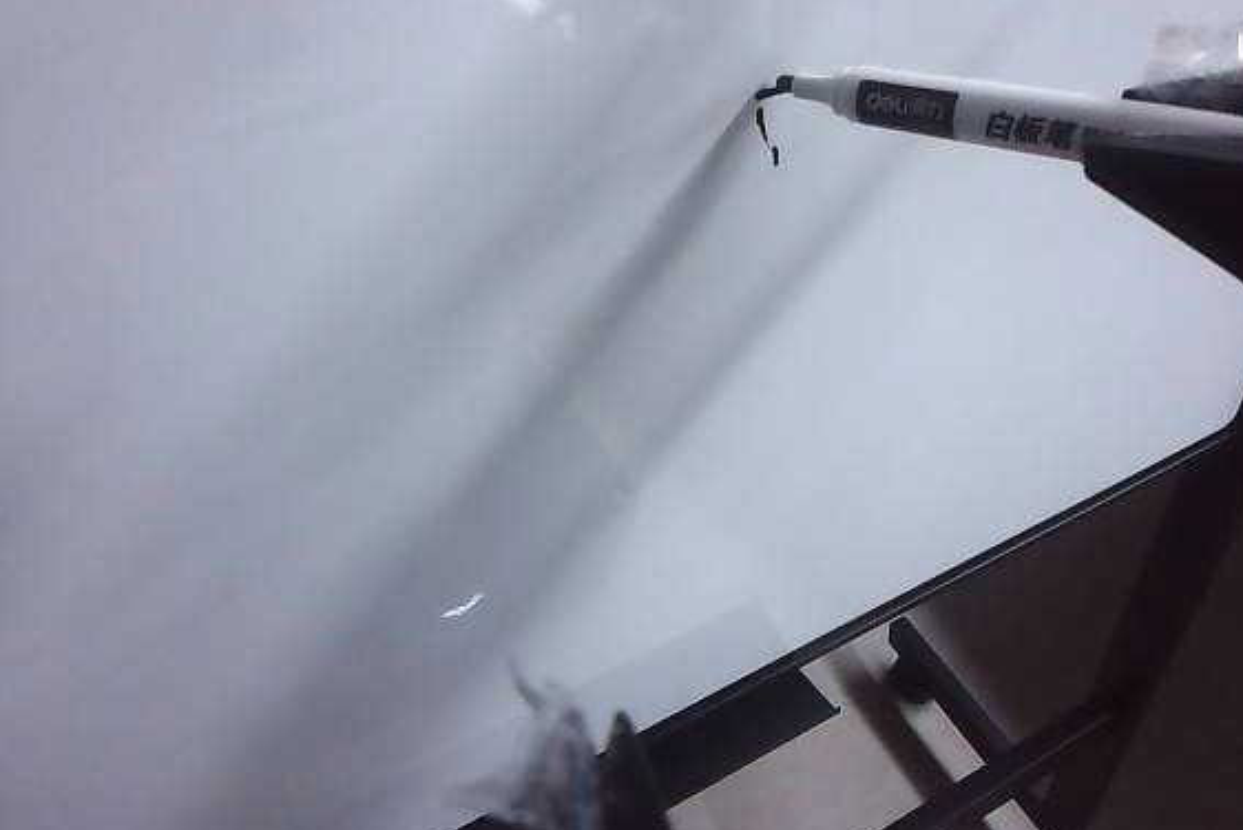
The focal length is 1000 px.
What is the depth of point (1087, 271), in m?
0.43
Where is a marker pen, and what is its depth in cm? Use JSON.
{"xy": [1031, 120], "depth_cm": 23.3}
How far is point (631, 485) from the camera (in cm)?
36.6
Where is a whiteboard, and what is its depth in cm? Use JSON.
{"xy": [421, 353], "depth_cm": 28.6}
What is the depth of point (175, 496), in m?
0.27
